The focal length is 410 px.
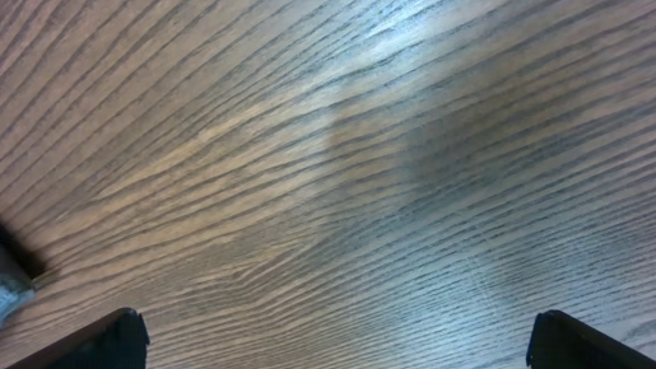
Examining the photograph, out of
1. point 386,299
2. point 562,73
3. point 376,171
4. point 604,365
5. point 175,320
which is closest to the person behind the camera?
point 604,365

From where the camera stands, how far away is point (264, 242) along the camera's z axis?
0.217 meters

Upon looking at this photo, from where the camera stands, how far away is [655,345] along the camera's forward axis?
0.597ft

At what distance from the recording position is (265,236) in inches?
8.47

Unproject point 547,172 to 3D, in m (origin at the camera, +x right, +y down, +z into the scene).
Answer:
(0.091, -0.005, 0.169)

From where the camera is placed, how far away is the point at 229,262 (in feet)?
0.744

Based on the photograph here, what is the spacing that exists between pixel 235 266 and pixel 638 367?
19.2 cm

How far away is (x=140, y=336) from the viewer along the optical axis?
0.312 feet

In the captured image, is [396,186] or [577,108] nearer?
[577,108]

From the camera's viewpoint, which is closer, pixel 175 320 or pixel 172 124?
pixel 172 124

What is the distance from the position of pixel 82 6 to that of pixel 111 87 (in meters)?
0.039

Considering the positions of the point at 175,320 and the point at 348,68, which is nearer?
the point at 348,68

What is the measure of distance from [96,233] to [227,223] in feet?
0.288

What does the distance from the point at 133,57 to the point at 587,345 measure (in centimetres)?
21.0

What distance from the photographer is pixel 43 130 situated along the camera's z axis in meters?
0.229

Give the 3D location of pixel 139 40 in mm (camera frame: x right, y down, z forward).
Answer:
(-89, -69, 196)

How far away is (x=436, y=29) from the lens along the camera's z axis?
0.162 m

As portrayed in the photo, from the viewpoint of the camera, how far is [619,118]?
156 millimetres

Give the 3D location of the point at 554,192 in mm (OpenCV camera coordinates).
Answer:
(96, 4, 171)

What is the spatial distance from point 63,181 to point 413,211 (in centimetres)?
19.7

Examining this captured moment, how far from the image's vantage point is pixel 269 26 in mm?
179

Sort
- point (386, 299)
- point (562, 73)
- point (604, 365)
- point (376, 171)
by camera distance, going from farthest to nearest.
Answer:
point (386, 299)
point (376, 171)
point (562, 73)
point (604, 365)

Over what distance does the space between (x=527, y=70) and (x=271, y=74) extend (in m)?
0.107
